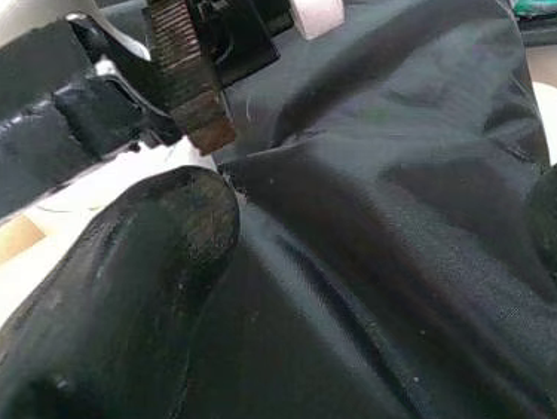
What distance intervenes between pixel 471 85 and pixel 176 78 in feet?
0.434

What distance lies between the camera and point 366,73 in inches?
7.93

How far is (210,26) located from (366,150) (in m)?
0.093

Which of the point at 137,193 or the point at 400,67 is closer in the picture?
the point at 137,193

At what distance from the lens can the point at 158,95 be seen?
0.283ft

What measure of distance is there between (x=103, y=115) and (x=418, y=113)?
12.7 cm

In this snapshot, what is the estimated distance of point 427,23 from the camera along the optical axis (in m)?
0.209

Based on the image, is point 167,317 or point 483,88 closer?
point 167,317

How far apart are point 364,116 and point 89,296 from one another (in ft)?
0.462

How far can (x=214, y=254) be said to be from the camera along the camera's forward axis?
8.5 centimetres

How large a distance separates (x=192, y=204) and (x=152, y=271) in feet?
0.042

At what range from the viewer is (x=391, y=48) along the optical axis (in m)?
0.205

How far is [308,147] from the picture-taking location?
0.186 m

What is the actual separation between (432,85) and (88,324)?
157 mm

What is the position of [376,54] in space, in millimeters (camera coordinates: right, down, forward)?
(34, -53, 204)

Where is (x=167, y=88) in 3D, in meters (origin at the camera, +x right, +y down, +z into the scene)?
(-0.016, -0.017, 0.085)

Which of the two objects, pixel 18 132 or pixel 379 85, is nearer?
pixel 18 132

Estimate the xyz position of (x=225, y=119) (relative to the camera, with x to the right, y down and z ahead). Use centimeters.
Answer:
(-0.8, -1.3, 8.7)

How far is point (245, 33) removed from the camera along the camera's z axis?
0.096m

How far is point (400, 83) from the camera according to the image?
0.649 ft

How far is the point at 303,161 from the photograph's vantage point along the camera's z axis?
0.599 feet
